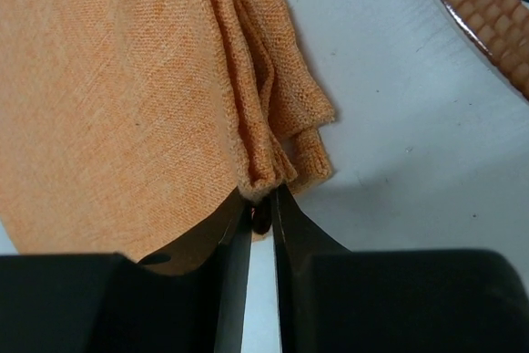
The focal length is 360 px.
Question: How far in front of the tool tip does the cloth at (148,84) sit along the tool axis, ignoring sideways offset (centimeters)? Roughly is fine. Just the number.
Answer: 6

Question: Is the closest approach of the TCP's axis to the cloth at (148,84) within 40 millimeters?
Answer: no

